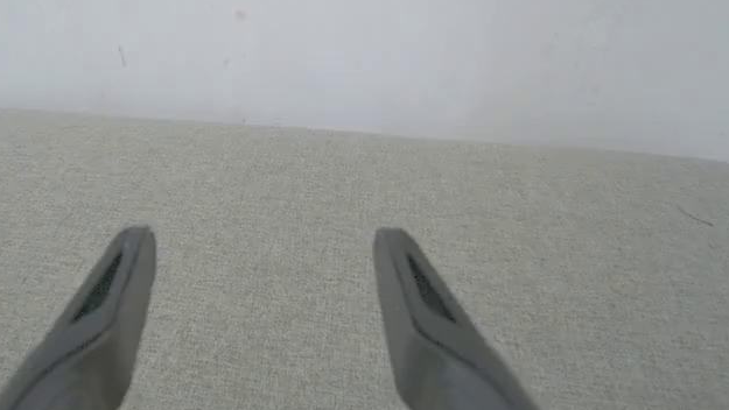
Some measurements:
Query: How much is the distance from the surface at (x=665, y=139) to the surface at (x=500, y=184)? Roughly is fine.
Result: About 256 millimetres.
Query: The surface at (x=420, y=204) or the surface at (x=660, y=160), which one's closer?
Result: Should be the surface at (x=420, y=204).
Query: How much deeper does the surface at (x=500, y=184) sit in the image than the surface at (x=594, y=253)? Roughly is fine.
Result: Around 51 millimetres deeper.
Query: Pick the nearer of the surface at (x=626, y=99) and the surface at (x=443, y=389).
Result: That would be the surface at (x=443, y=389).
Query: I'm checking: the surface at (x=665, y=139) further than 1300 millimetres from the camera? Answer yes or no.
Result: no
Query: How far from the surface at (x=594, y=253) is the surface at (x=626, y=99)? Roughly is fine.
Result: approx 255 millimetres
